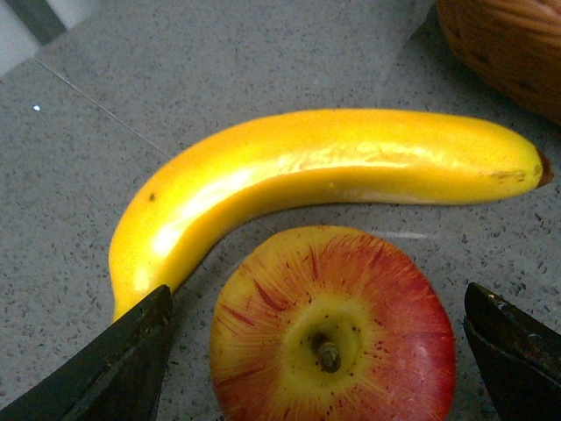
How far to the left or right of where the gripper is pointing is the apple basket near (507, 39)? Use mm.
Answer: That's 84 mm right.
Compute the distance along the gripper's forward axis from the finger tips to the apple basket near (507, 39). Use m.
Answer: Roughly 0.08 m ahead of the tips.
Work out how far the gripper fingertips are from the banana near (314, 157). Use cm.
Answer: My estimate: 6 cm.
